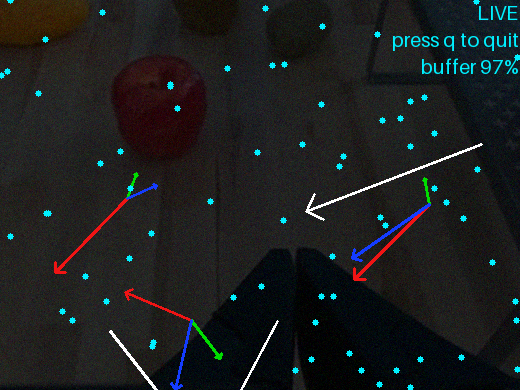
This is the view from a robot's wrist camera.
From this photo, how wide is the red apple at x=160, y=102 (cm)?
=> ~7.0 cm.
